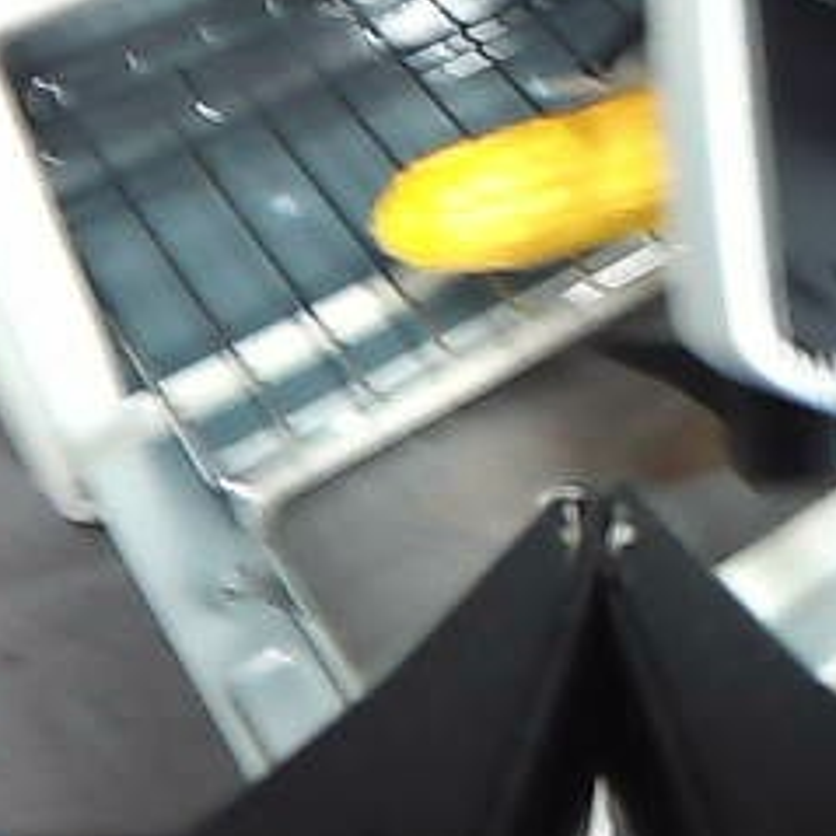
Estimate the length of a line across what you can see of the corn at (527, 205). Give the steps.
Real size: about 3.9 cm
Edges: (502, 126), (546, 263)
Size in pixels = sqrt((546 - 502)^2 + (263 - 126)^2) = 144 px
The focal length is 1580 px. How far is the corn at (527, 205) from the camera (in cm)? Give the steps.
Distance from the camera = focal length * real size / size in pixels = 1580 * 3.9 / 144 = 42.8 cm
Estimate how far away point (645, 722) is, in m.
0.096
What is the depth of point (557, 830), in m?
0.099
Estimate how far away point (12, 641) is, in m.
0.446
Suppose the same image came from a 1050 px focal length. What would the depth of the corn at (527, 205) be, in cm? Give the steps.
Distance from the camera = focal length * real size / size in pixels = 1050 * 3.9 / 144 = 28.4 cm
